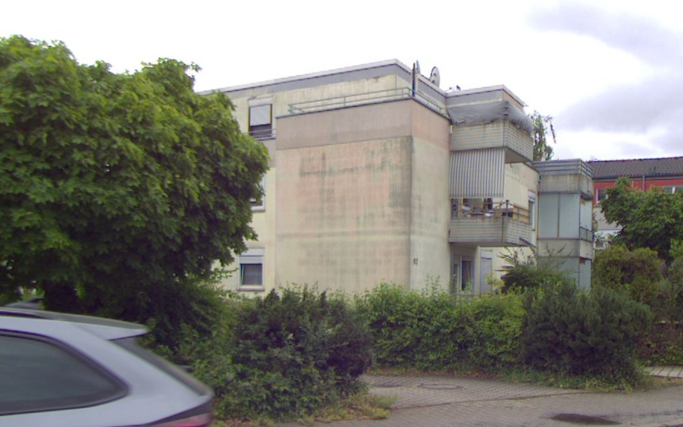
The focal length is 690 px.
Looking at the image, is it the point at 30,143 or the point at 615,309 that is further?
the point at 615,309

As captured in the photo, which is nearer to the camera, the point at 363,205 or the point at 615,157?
the point at 363,205

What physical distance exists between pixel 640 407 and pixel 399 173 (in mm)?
11331

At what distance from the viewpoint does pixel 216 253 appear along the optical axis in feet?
28.1

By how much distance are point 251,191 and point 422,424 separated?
11.7 ft

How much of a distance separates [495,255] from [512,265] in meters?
1.94

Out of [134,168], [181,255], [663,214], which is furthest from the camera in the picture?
[663,214]

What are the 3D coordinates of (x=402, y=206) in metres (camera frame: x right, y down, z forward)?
(1.71, -0.17, 19.43)

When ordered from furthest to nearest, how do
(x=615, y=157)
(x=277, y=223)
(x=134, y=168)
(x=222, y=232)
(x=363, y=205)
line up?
1. (x=615, y=157)
2. (x=277, y=223)
3. (x=363, y=205)
4. (x=222, y=232)
5. (x=134, y=168)

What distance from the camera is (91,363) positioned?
115 inches

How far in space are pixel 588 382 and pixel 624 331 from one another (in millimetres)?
1001

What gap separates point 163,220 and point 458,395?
15.8 feet

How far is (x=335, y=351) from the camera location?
28.3 feet

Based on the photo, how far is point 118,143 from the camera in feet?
22.8

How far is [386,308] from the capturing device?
1444 centimetres

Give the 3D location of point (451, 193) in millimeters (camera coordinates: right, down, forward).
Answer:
(3468, -588, 21653)

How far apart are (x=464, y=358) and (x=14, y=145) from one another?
31.0ft

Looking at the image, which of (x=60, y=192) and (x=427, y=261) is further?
(x=427, y=261)

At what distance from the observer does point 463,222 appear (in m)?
21.4

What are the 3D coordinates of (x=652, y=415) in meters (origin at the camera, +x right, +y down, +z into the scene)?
(3.98, 2.47, 8.45)

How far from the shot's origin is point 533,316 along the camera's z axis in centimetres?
1193

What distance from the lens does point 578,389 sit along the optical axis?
34.5 feet

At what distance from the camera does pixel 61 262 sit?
22.8 ft
